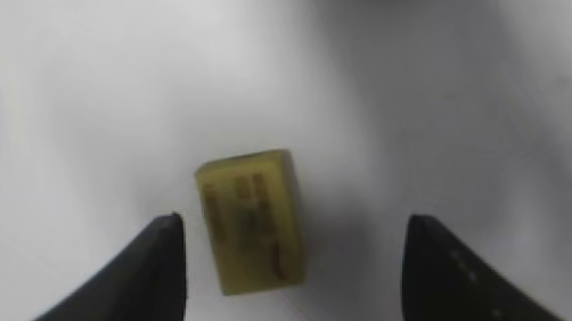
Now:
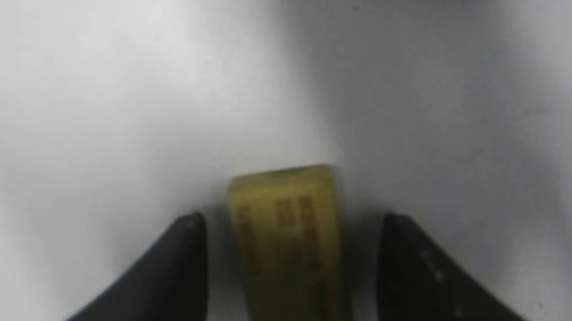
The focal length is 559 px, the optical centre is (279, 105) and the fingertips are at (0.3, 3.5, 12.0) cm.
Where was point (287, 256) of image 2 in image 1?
[245, 223]
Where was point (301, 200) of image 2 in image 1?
[255, 177]
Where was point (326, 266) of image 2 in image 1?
[279, 232]
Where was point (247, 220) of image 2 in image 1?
[212, 195]
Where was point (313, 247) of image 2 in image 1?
[268, 215]
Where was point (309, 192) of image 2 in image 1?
[261, 170]
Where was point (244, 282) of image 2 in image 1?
[212, 247]
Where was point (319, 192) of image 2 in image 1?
[271, 170]
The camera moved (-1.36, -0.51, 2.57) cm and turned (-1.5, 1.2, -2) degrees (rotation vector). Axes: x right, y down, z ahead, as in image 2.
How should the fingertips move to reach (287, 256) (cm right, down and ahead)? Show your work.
Match in image 1: (245, 223)
Lens distortion: small
Corrected for the turn = (245, 223) rotated by (1.5, -1.2, 2) degrees = (230, 207)
Parallax in x = 230 − 287 = -57 px
Pixels from centre = 230 − 279 = -49 px
Depth = (focal length × move right − pixels from centre × move ahead) ÷ parallax = (559 × (-1.36) − (-49) × 2.57) ÷ (-57) = (-760.24 − (-125.93)) ÷ (-57) = -634.31 ÷ (-57) = 11.1 cm
Right of the camera = (x − centre x) × depth ÷ focal length = (287 − 279) × 11.1 ÷ 559 = 0.2 cm
Down from the camera = (y − centre y) × depth ÷ focal length = (256 − 105) × 11.1 ÷ 559 = 3.0 cm
From the fingertips = (right, down, depth) − fingertips = (0.2, 3.0, 11.1) − (0.3, 3.5, 12.0) = (-0.1, -0.5, -0.9) cm
Would closing now pinch that exact spot? yes
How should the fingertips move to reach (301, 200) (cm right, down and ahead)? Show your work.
Match in image 1: (255, 177)
Lens distortion: small
Corrected for the turn = (255, 177) rotated by (1.5, -1.2, 2) degrees = (241, 161)
Parallax in x = 241 − 301 = -60 px
Pixels from centre = 241 − 279 = -38 px
Depth = (focal length × move right − pixels from centre × move ahead) ÷ parallax = (559 × (-1.36) − (-38) × 2.57) ÷ (-60) = (-760.24 − (-97.66)) ÷ (-60) = -662.58 ÷ (-60) = 11.0 cm
Right of the camera = (x − centre x) × depth ÷ focal length = (301 − 279) × 11.0 ÷ 559 = 0.4 cm
Down from the camera = (y − centre y) × depth ÷ focal length = (200 − 105) × 11.0 ÷ 559 = 1.9 cm
From the fingertips = (right, down, depth) − fingertips = (0.4, 1.9, 11.0) − (0.3, 3.5, 12.0) = (0.1, -1.6, -1.0) cm
Would closing now pinch that exact spot? no
